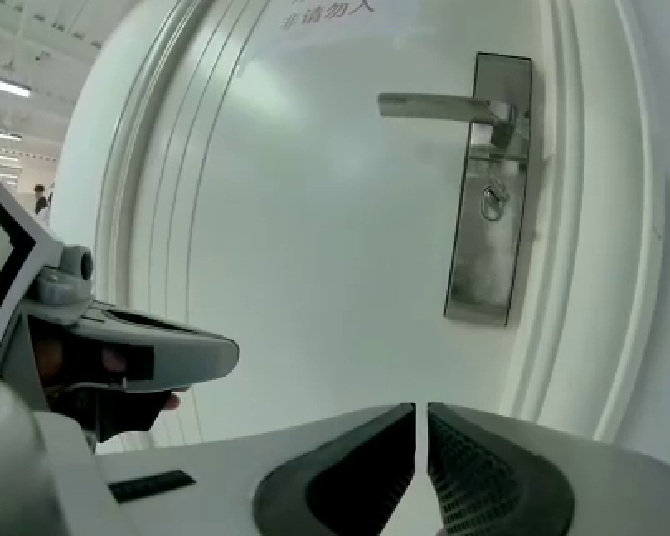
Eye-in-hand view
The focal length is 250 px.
The surface at (335, 83) appears at a camera distance of 32.0 cm.
The long lock plate located at (485, 190) appears at a camera distance of 22.0 cm.
The surface at (252, 360) appears at a camera distance of 37.4 cm.
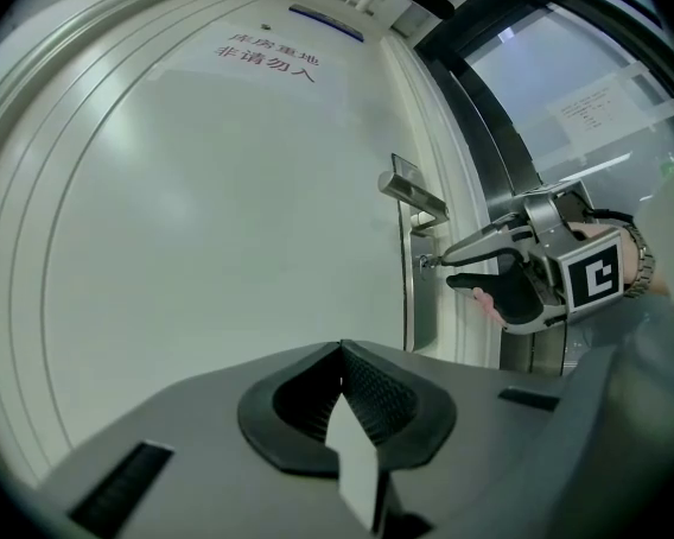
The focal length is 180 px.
The surface at (503, 245) appears at a camera distance of 14.6 cm.
The door located at (195, 215) appears at a camera distance of 13.5 cm.
The surface at (288, 196) appears at a camera distance of 18.1 cm.
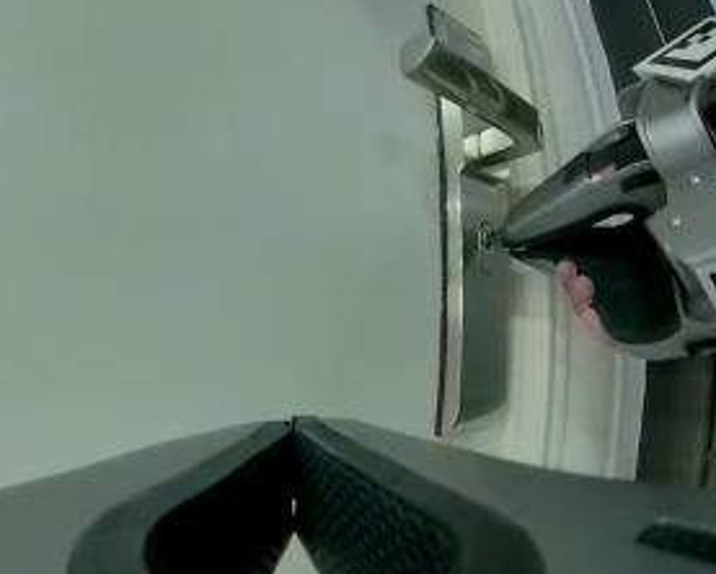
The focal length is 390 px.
The lever handle located at (466, 81) appears at a camera distance of 18.7 cm.
The surface at (505, 329) appears at a camera distance of 29.5 cm.
The surface at (246, 14) appears at a camera distance of 18.1 cm.
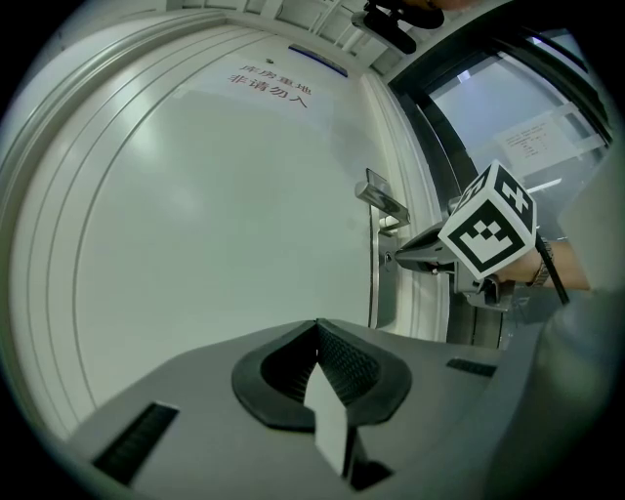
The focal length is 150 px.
The handle located at (383, 200) appears at a camera distance of 18.9 cm.
The white door located at (216, 196) appears at a camera distance of 15.1 cm.
The surface at (300, 187) appears at a camera distance of 20.8 cm.
